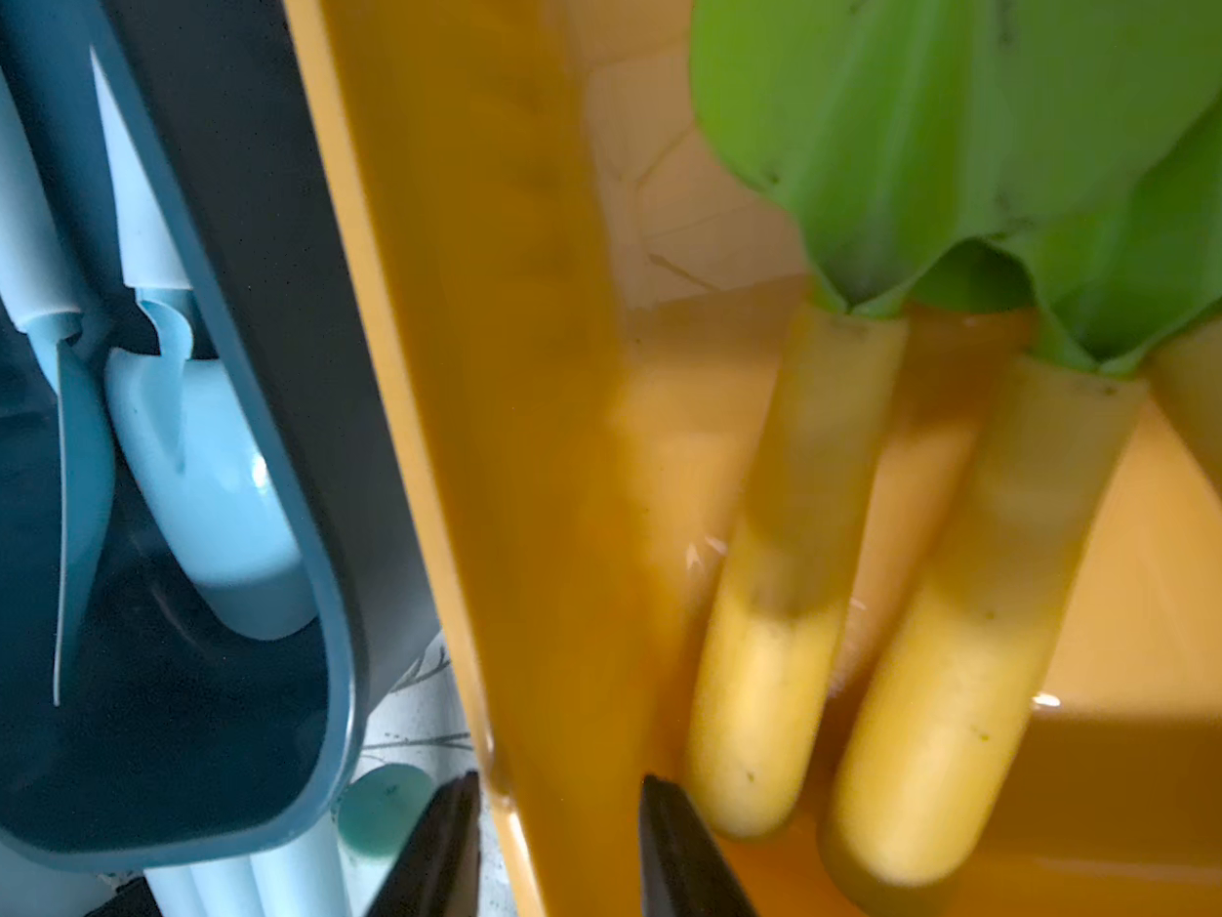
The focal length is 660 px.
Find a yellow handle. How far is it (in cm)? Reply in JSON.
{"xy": [943, 713], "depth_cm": 10.7}
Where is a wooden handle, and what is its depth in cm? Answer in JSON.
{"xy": [781, 607], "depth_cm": 11.2}
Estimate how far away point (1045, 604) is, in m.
0.099
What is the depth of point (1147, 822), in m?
0.124
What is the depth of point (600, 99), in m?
0.131
